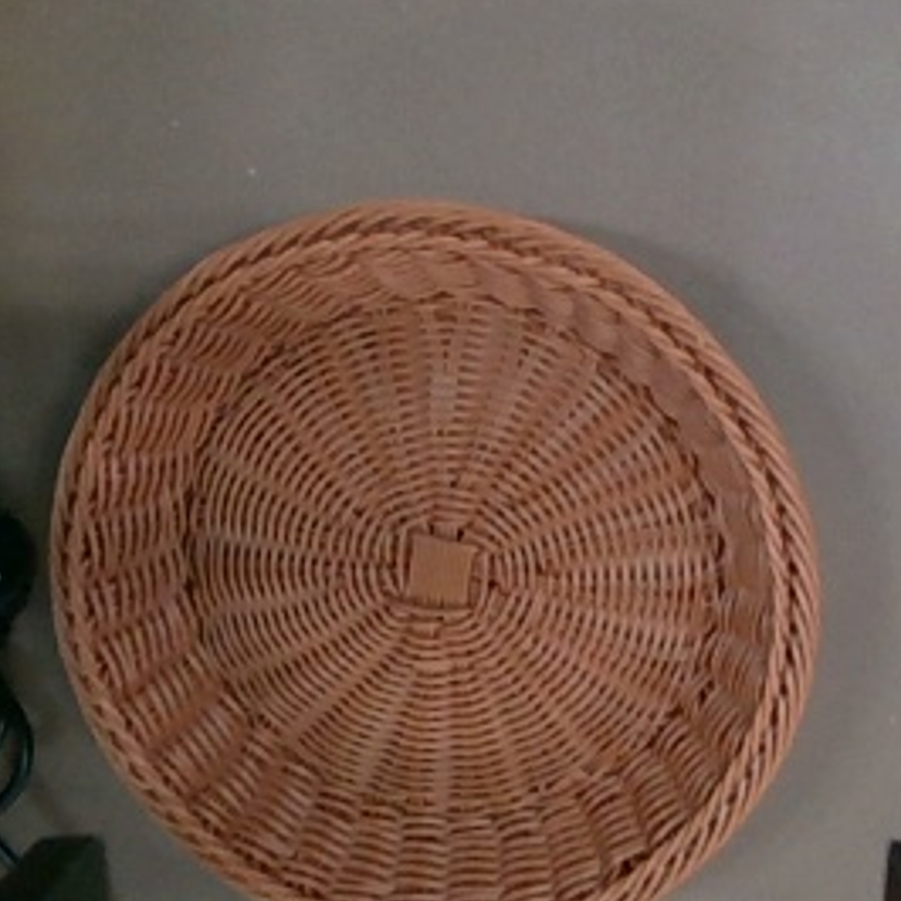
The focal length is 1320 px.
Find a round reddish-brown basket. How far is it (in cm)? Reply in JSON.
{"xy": [442, 591], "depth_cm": 52.7}
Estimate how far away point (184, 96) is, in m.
0.515
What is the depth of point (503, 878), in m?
0.530
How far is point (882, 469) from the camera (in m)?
0.518
